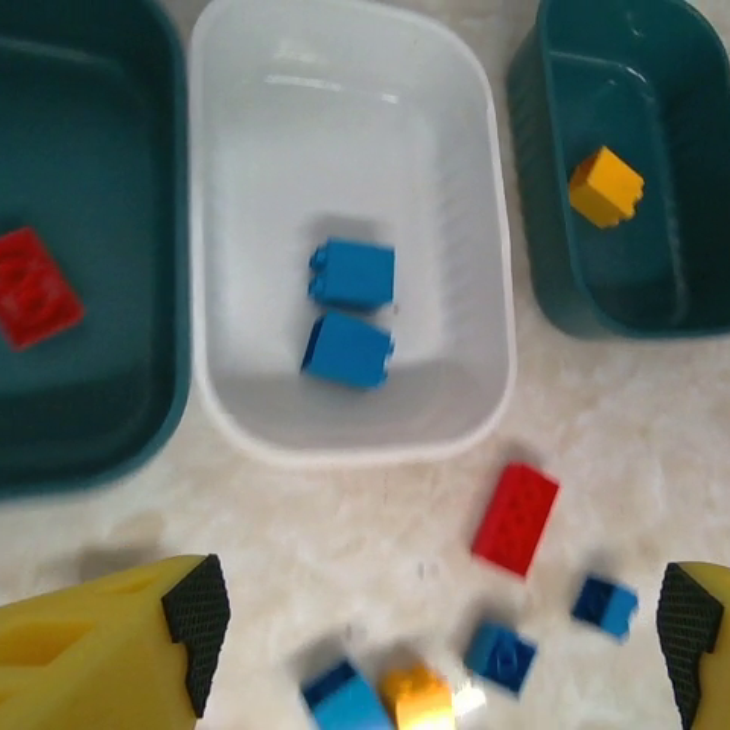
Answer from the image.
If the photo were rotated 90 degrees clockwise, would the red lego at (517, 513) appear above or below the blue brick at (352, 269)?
Below.
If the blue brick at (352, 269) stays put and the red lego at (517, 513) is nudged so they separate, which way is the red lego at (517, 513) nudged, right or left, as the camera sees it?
Right.
